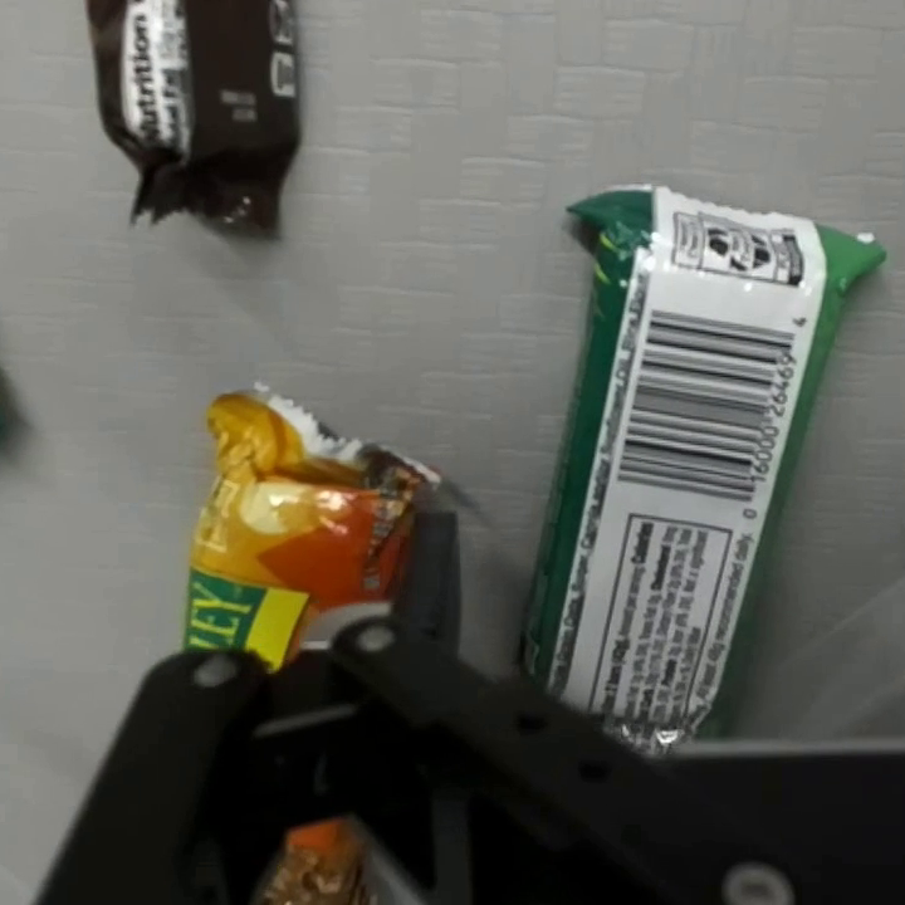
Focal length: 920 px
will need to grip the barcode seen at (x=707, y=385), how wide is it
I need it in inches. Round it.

~1 inch

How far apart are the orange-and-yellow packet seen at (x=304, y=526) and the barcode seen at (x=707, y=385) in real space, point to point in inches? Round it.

~3 inches

